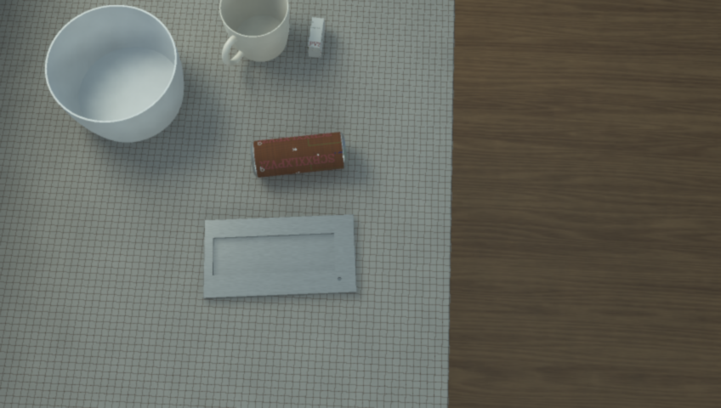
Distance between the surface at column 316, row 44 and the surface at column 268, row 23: 9.8cm
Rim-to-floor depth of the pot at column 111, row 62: 9.7cm
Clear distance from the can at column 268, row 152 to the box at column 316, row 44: 13.8cm
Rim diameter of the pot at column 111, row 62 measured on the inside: 17.7cm
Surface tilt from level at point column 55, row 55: 88°
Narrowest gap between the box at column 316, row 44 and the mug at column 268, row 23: 3.1cm
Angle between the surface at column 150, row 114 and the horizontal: 88°
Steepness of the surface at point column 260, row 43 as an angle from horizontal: 88°
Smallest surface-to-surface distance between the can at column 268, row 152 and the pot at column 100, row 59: 12.4cm
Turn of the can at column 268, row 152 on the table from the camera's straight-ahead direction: 82°
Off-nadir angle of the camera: 17°
